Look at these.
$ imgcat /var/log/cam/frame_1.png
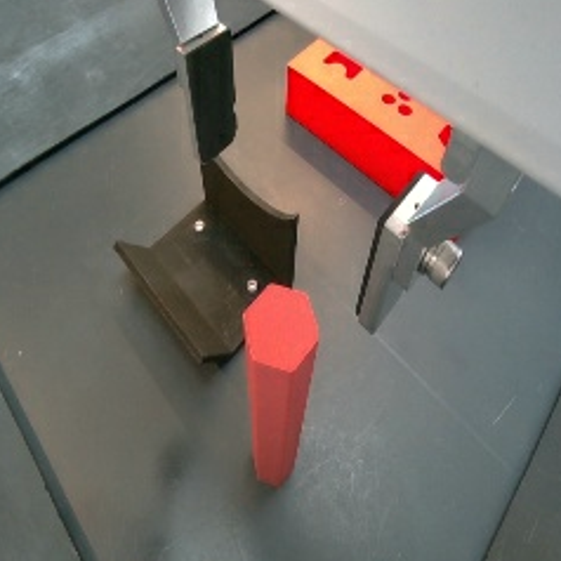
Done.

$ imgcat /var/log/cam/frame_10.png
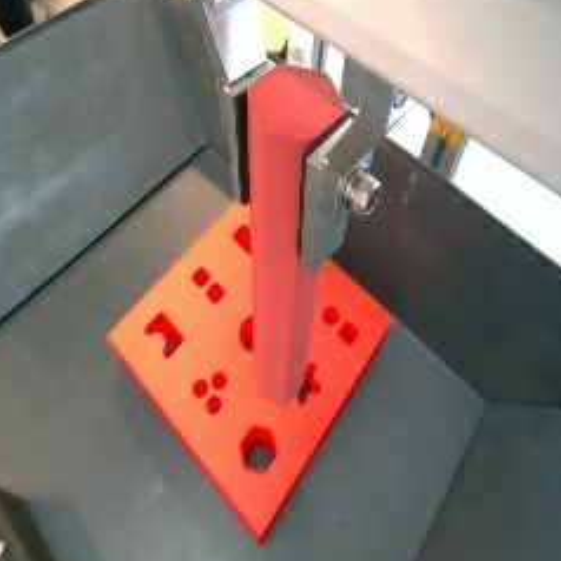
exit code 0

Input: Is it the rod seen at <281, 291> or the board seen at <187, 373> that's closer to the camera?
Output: the rod
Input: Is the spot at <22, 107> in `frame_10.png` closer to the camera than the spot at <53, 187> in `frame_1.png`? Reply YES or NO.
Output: NO
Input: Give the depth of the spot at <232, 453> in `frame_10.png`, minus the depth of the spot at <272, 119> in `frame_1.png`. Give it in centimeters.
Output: -9.8 centimetres
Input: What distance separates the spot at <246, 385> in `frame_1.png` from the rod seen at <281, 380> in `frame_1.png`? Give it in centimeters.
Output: 15.7 centimetres
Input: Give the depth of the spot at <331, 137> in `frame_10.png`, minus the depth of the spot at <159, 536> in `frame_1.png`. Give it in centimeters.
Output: -13.6 centimetres
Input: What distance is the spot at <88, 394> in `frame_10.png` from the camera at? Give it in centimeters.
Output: 42.2 centimetres
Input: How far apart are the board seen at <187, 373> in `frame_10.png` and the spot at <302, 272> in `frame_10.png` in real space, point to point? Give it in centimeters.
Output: 26.7 centimetres
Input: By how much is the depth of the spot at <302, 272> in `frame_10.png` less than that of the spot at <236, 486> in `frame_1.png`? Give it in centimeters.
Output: 11.2 centimetres
